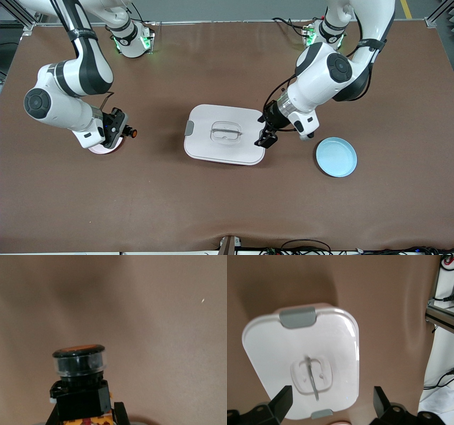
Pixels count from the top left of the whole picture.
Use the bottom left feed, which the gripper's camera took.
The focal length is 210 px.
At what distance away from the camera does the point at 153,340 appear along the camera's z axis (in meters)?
0.358

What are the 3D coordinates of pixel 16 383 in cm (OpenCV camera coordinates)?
(-19.5, 8.7, 40.1)

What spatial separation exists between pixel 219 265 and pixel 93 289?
0.691 feet

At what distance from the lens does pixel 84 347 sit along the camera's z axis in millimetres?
138

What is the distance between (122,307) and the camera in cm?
36.0

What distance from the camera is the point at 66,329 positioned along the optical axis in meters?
0.378

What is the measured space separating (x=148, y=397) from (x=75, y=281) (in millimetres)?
245

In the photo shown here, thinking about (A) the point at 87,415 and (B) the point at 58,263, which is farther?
(B) the point at 58,263

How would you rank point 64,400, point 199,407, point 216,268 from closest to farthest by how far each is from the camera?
point 64,400 < point 216,268 < point 199,407

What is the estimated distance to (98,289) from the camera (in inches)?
14.29

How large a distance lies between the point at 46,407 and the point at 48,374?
0.066 metres

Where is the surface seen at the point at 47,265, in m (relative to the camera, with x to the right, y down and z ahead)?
(-0.123, -0.138, 0.372)

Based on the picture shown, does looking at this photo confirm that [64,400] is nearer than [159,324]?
Yes

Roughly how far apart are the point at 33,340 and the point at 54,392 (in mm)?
287

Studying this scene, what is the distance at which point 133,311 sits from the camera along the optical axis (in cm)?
35.9

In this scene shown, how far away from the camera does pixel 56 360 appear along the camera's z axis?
0.129 meters

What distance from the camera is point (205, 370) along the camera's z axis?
0.351 metres
